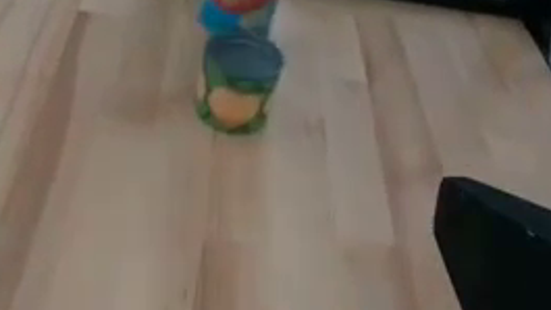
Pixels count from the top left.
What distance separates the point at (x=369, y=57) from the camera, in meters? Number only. 0.674
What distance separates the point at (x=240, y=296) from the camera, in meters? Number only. 0.436
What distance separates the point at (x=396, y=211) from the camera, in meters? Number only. 0.524
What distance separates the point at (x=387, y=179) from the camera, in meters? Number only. 0.548
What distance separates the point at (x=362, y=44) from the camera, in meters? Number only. 0.688
